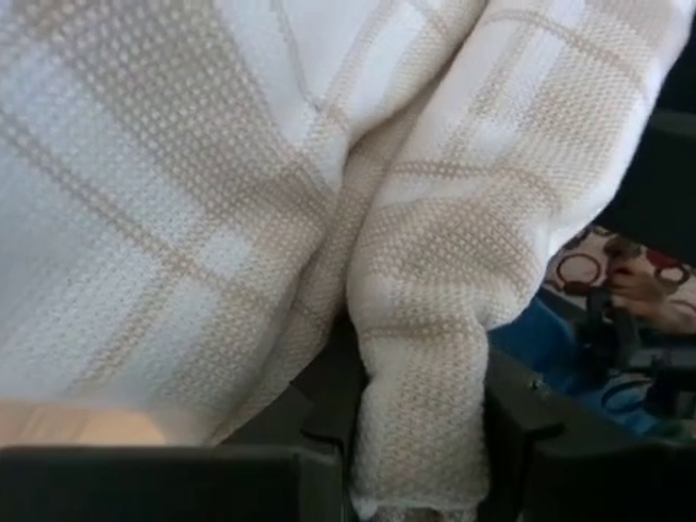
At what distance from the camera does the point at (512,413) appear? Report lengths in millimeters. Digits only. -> 63
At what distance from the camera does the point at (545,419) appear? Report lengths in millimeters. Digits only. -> 61
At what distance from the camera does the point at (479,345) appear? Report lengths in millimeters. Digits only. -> 75
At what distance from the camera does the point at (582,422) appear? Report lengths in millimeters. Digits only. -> 60
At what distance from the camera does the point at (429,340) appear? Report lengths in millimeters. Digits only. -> 76
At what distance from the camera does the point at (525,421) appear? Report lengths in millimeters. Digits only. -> 61
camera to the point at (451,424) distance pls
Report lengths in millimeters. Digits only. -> 69
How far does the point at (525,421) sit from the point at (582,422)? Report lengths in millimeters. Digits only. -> 7
